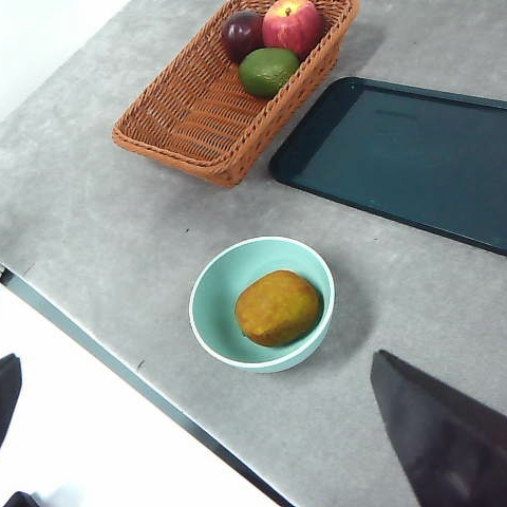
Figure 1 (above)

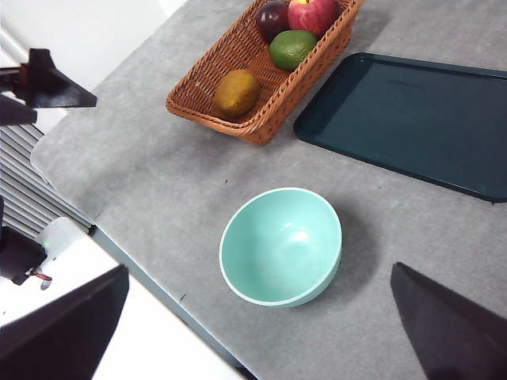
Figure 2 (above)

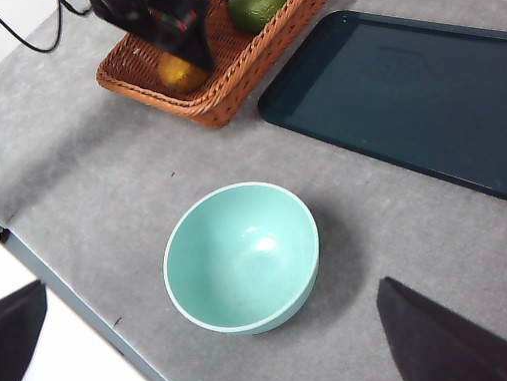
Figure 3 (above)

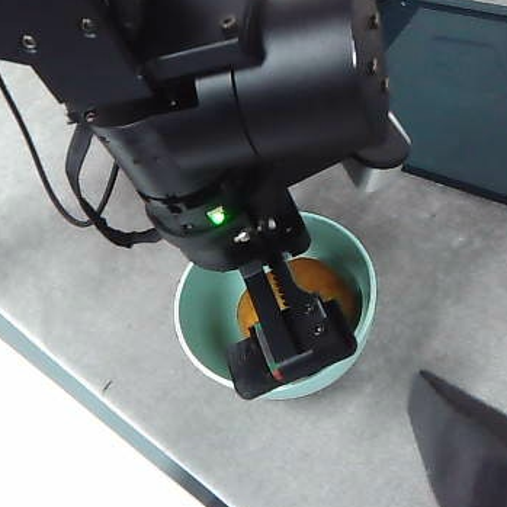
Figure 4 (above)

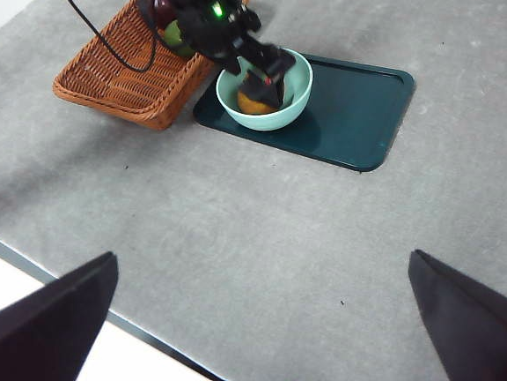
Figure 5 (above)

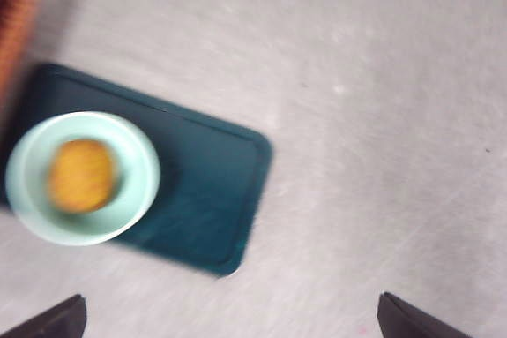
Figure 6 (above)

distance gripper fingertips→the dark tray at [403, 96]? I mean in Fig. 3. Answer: around 35.8 centimetres
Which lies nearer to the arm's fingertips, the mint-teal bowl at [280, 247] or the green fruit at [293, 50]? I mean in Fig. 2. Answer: the mint-teal bowl
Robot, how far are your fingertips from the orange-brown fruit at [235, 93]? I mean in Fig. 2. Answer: around 39.8 centimetres
